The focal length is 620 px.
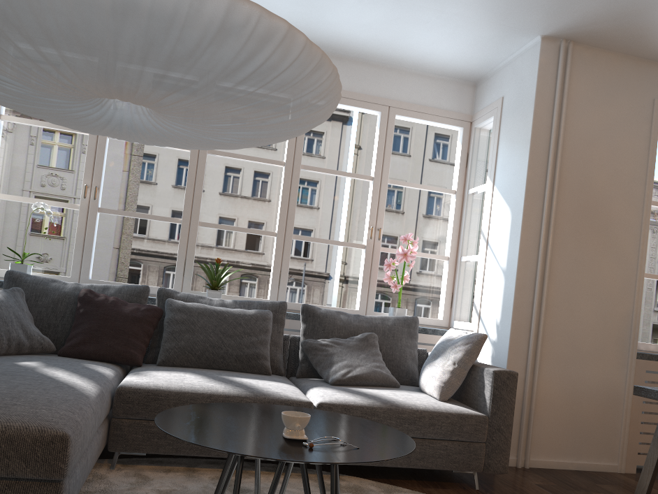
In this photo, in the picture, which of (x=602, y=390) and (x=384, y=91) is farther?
(x=384, y=91)

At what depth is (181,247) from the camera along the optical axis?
444 cm

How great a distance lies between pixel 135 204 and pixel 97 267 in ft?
22.3

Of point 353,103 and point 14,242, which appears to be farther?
point 14,242

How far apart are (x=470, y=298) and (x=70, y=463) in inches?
1122

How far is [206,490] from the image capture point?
268 centimetres

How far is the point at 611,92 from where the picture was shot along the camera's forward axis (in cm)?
419

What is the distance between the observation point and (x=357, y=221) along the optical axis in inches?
2190

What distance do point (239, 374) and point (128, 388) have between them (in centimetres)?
74

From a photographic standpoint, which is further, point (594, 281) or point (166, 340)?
point (594, 281)

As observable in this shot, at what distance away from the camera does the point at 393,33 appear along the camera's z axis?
170 inches

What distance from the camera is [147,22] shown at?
1.57 meters

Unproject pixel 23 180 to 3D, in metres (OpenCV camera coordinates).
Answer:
(-28.12, -6.06, 57.80)

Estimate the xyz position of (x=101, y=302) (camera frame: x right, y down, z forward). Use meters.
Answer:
(-1.32, 0.32, 3.59)

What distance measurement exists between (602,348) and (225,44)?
3394mm

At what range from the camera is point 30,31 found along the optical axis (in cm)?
161

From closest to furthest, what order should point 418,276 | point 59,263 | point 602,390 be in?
point 602,390 < point 418,276 < point 59,263

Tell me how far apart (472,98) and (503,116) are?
614 mm

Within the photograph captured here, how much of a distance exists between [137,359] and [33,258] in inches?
2357

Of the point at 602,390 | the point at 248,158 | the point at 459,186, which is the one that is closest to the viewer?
the point at 602,390

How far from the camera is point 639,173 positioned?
13.8 ft

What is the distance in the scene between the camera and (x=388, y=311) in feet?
177

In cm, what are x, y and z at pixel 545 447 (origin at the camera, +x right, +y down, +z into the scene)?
(141, 130, 392)
